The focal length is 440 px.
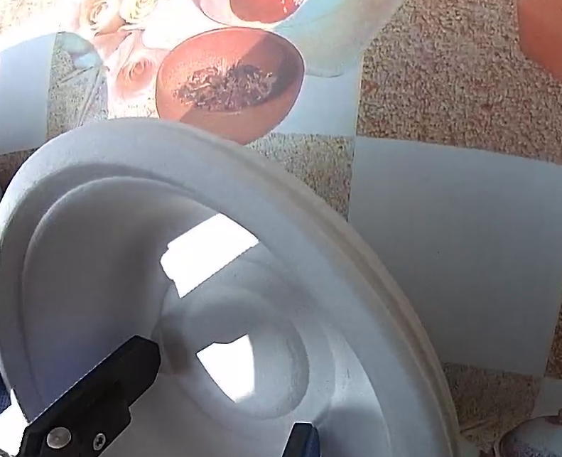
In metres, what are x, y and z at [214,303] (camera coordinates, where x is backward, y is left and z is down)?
(-0.133, 0.021, 0.023)

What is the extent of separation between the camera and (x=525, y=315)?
0.131 meters

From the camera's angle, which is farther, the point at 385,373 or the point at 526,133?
the point at 526,133

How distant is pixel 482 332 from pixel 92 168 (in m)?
0.130

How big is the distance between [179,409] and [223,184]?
0.340ft

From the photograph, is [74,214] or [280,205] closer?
[280,205]

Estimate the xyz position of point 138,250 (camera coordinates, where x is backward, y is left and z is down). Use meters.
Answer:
(-0.128, 0.043, 0.005)

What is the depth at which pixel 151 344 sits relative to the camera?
0.141 meters

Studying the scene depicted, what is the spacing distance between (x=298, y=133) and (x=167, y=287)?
67 mm

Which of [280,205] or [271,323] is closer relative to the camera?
[280,205]

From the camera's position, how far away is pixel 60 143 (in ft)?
0.301

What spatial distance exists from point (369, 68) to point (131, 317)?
11.3cm

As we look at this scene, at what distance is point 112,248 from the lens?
124 millimetres

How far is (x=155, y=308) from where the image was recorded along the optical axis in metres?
0.140

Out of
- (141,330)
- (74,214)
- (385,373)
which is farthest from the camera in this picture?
(141,330)

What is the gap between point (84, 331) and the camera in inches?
5.20

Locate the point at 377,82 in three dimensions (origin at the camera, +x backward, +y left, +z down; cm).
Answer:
(-14.0, -3.0, -5.0)

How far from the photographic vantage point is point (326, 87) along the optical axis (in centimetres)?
14.6

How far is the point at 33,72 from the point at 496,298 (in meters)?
0.245

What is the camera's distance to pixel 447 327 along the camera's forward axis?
0.141 meters

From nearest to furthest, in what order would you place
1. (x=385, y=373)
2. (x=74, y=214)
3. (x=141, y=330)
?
(x=385, y=373) → (x=74, y=214) → (x=141, y=330)

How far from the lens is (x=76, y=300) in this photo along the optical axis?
0.420 ft

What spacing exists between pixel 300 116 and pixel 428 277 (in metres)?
0.071
